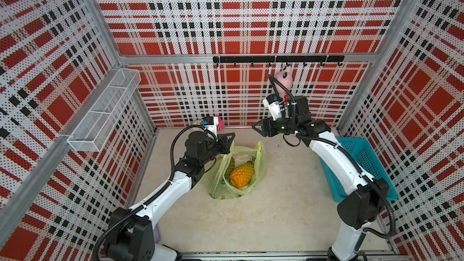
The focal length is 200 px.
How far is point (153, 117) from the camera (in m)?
1.215
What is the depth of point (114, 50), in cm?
86.4
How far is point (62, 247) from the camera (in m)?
0.634
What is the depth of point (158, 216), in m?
0.480
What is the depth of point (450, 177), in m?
0.623
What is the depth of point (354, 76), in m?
1.014
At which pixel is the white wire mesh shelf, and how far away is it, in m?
(92, 133), 0.698 m
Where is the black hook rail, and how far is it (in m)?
(287, 59), 0.903 m
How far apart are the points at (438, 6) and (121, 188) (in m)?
1.432
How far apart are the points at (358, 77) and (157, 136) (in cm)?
116.9
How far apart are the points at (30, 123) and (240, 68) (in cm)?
79.6
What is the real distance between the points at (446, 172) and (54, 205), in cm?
124.1
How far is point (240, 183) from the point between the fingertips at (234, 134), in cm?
25.1
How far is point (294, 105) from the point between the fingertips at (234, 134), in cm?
26.9
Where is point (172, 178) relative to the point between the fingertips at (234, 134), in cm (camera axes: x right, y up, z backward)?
-17.0, -14.2, 22.9
